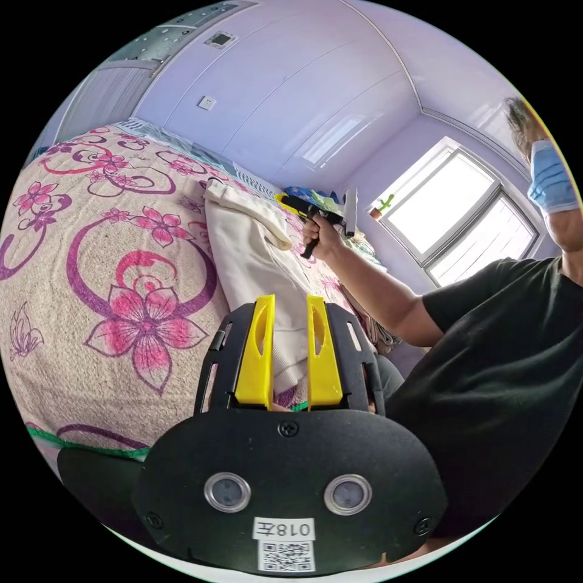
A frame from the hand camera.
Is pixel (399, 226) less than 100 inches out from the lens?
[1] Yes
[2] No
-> 1
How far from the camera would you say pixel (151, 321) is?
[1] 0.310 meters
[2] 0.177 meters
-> 2
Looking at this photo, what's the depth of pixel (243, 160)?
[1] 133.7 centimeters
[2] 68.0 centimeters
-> 1
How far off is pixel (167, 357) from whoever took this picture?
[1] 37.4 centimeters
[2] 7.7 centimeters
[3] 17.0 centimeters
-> 3
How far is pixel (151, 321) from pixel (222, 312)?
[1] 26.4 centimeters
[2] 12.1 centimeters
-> 2
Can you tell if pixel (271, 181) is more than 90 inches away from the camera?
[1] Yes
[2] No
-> 2
